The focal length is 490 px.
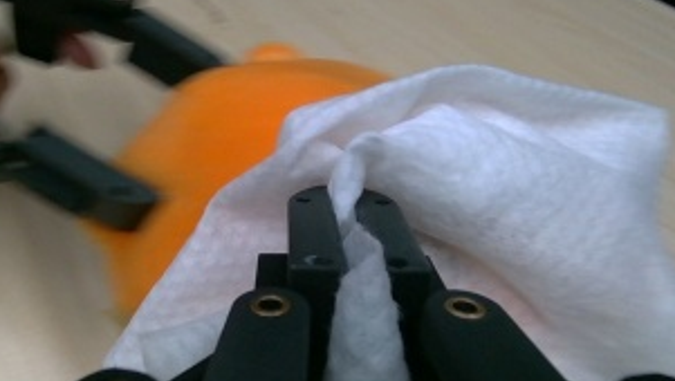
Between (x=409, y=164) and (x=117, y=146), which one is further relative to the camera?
(x=117, y=146)

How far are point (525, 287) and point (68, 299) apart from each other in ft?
0.549

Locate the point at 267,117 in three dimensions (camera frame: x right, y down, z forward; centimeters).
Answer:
(-1.7, -1.7, 11.6)

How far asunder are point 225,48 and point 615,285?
0.267 metres

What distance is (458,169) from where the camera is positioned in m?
0.100

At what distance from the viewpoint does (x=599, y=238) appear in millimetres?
103

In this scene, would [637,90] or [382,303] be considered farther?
[637,90]

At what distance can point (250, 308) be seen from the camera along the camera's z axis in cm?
6.7

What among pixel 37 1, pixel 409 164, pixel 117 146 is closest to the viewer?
pixel 409 164

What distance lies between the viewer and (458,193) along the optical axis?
0.100 metres

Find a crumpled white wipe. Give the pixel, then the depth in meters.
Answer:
(507,200), 0.100 meters

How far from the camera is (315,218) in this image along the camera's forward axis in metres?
0.088

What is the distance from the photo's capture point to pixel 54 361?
168 mm

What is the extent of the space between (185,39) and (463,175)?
10.8cm

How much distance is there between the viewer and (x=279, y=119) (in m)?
0.115

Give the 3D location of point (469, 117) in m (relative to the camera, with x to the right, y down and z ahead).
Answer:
(0.028, -0.015, 0.106)

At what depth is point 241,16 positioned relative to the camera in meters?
0.337

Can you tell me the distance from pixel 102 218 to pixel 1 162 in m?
0.038
